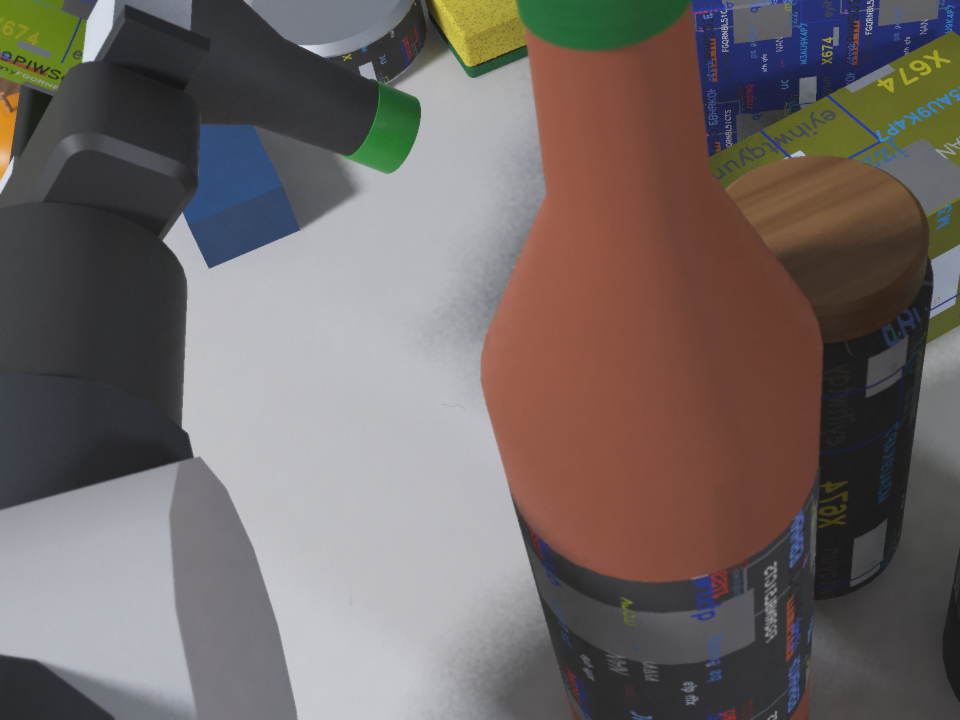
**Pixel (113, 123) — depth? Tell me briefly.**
34.9 centimeters or so.

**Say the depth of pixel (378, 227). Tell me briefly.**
61.2 centimeters.

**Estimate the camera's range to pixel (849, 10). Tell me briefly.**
Close to 51.9 centimeters.

